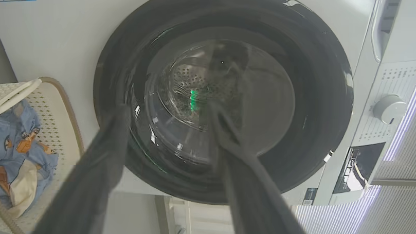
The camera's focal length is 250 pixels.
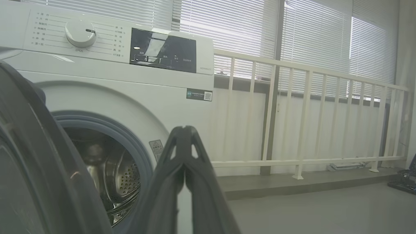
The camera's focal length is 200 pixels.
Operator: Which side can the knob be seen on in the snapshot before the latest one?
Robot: Right
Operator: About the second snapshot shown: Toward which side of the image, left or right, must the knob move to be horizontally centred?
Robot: Right
